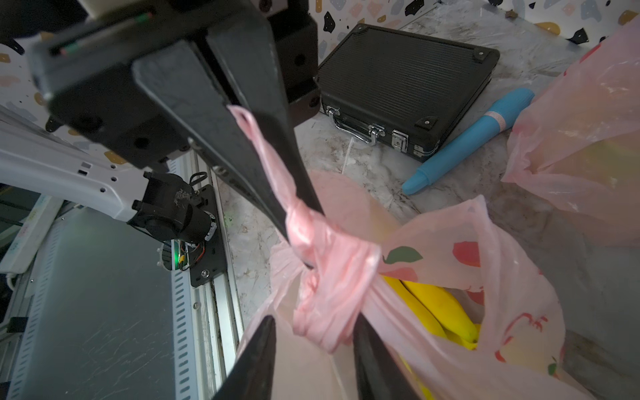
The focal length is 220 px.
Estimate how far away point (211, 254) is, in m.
0.423
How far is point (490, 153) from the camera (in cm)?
35.9
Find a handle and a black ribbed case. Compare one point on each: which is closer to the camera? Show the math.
Handle: at (334, 113), depth ≈ 45.1 cm
Black ribbed case: at (401, 84), depth ≈ 39.5 cm
Comparison: 39.5 < 45.1
Closer to the camera: black ribbed case
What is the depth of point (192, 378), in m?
0.345
